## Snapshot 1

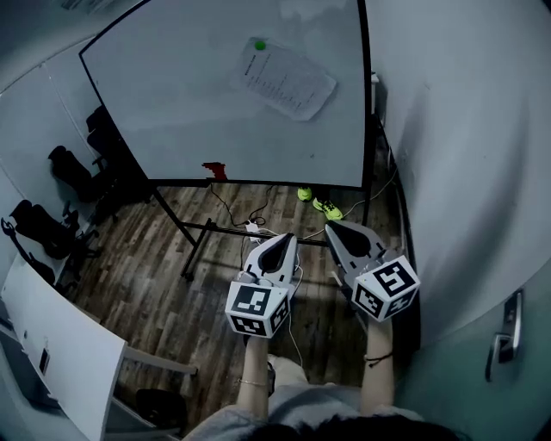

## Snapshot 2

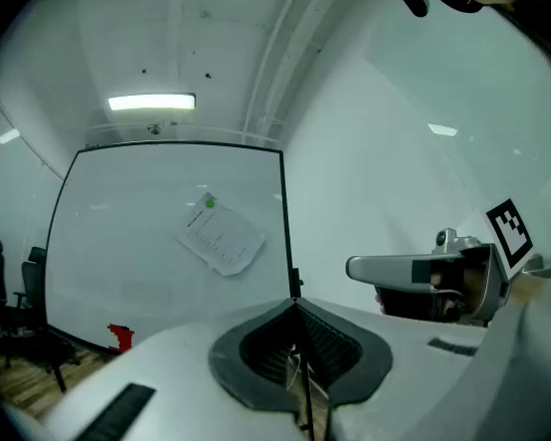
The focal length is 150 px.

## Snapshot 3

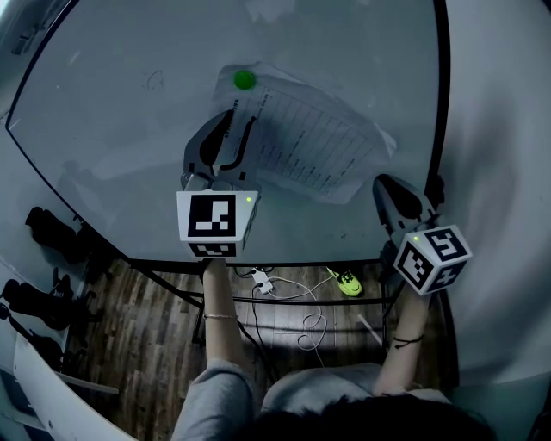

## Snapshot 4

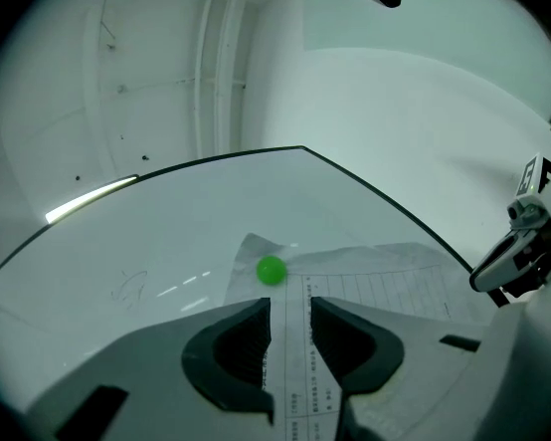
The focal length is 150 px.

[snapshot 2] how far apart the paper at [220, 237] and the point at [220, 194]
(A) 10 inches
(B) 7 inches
(B) 7 inches

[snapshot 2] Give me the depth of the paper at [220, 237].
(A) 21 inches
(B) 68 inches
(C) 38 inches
(A) 21 inches

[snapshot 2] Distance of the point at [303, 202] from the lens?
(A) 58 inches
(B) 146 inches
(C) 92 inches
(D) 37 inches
(A) 58 inches

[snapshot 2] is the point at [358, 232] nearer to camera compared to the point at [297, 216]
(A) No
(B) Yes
(B) Yes

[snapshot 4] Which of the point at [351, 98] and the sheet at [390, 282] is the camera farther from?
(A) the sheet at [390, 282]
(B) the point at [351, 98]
(B) the point at [351, 98]

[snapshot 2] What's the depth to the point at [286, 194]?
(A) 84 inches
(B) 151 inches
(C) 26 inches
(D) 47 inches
(C) 26 inches

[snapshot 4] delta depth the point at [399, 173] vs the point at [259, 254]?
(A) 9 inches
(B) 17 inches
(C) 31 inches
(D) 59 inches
(B) 17 inches

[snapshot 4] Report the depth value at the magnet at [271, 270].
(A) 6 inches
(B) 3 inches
(A) 6 inches

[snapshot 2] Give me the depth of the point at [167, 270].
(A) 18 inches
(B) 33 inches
(A) 18 inches

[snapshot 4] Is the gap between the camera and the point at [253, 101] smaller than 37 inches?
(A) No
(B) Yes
(A) No

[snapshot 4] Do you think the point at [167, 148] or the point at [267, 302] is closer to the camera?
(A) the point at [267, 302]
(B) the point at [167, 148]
(A) the point at [267, 302]

